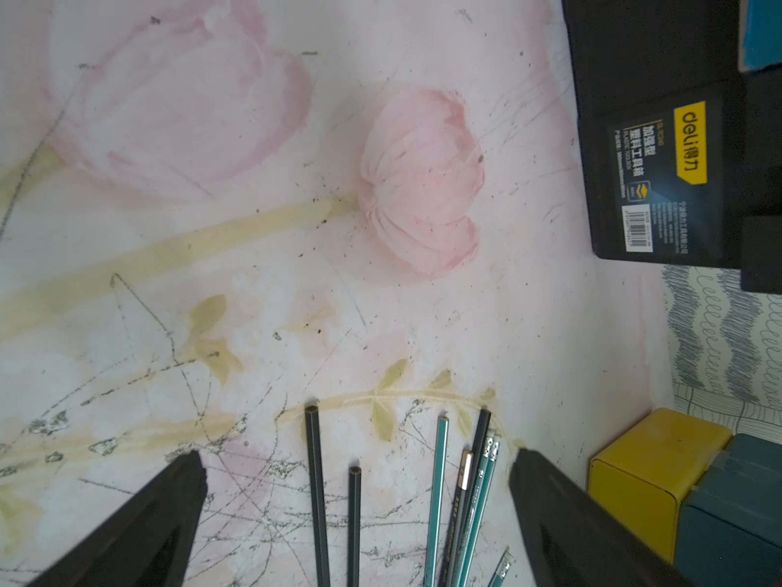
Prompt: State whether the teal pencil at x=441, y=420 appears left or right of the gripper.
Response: right

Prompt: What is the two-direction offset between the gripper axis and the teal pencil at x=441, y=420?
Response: right by 5.8 centimeters, then down by 9.5 centimeters

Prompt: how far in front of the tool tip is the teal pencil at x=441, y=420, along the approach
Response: 10.4 centimeters

